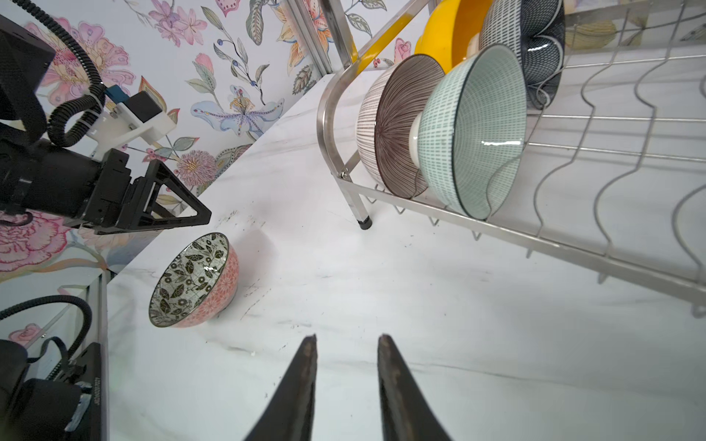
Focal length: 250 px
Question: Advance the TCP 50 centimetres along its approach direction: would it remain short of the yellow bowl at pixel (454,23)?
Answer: No

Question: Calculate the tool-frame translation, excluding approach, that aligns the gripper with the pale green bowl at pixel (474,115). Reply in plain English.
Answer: To center the pale green bowl at pixel (474,115) on the tool axis, the gripper moves 11.6 centimetres right and 5.9 centimetres up.

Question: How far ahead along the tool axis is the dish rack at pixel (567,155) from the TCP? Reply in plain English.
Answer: In the gripper's forward direction, the gap from the tips to the dish rack at pixel (567,155) measures 18.6 centimetres.

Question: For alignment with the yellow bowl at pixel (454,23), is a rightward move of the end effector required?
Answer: Yes

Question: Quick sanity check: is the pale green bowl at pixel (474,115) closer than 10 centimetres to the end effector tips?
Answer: No

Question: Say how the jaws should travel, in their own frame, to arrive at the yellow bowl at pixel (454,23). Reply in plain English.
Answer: Measured from the fingertips in the end effector's frame, the yellow bowl at pixel (454,23) lies 10.4 centimetres right, 12.7 centimetres up and 20.6 centimetres forward.

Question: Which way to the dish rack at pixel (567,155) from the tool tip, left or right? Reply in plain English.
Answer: The dish rack at pixel (567,155) lies to the gripper's right.

